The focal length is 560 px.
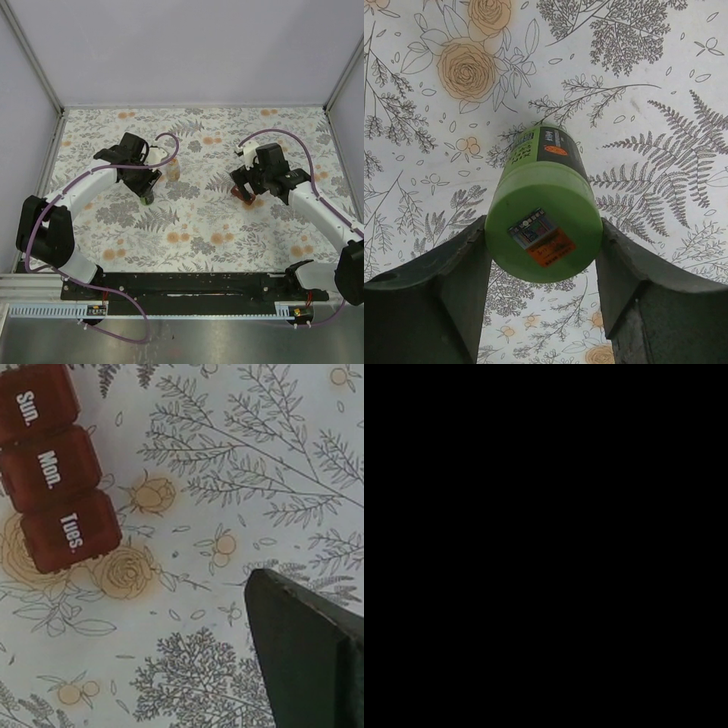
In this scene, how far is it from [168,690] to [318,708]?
0.190 meters

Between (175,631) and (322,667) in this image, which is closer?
(322,667)

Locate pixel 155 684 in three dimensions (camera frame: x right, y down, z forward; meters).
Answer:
(-0.014, 0.070, 0.289)

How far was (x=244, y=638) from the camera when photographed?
29.7 centimetres

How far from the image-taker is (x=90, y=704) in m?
0.280

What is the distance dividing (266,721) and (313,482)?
12.9 centimetres

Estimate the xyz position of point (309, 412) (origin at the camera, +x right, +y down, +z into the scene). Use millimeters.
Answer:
(61, -65, 278)

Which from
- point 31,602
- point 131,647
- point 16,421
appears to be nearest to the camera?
point 16,421

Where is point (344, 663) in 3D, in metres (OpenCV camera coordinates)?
(0.027, 0.019, 0.099)

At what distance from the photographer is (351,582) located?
0.308 m

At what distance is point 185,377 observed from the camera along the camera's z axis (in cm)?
25.6

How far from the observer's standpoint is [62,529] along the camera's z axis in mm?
231

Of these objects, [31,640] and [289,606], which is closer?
[289,606]

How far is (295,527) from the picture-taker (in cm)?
29.1

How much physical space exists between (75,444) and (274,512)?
111mm

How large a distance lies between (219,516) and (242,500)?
0.014 metres

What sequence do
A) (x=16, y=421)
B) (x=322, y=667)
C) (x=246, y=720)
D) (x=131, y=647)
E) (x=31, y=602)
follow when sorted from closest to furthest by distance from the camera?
(x=322, y=667) → (x=16, y=421) → (x=31, y=602) → (x=131, y=647) → (x=246, y=720)

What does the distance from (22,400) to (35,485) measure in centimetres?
3.5

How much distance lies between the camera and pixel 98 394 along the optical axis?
9.66 inches

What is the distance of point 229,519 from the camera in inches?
10.99

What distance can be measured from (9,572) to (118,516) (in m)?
0.057

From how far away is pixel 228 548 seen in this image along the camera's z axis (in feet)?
0.927

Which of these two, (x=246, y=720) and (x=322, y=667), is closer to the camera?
(x=322, y=667)
